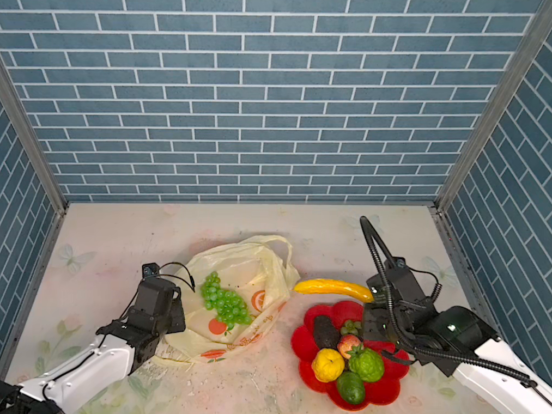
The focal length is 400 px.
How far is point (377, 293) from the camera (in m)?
0.596
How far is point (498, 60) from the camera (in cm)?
92.9
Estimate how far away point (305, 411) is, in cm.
84.7
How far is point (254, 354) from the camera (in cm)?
92.6
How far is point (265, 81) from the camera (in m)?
0.960
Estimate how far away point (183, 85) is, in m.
0.970
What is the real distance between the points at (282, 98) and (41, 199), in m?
0.752
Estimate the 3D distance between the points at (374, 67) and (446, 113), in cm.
25.5
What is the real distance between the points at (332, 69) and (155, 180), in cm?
58.3
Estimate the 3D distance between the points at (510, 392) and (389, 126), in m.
0.772
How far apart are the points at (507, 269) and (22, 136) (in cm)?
127.6
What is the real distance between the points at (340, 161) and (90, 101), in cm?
68.9
